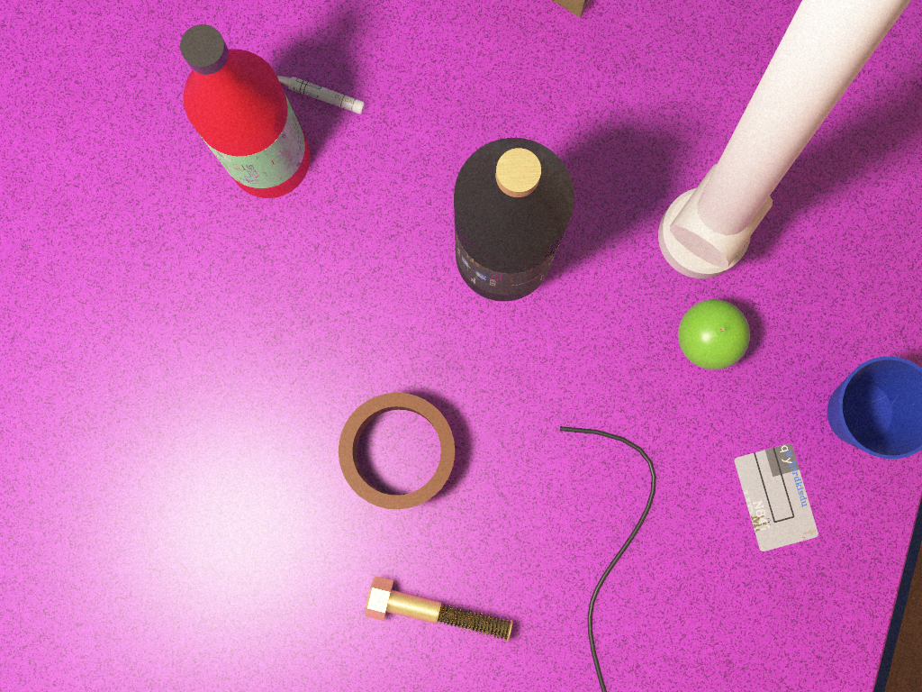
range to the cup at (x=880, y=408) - 113.6 cm
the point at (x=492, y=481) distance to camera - 113.3 cm
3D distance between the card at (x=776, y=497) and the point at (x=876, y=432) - 10.7 cm
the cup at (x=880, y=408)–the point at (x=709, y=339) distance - 17.9 cm
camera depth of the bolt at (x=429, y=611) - 109.6 cm
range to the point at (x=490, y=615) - 110.4 cm
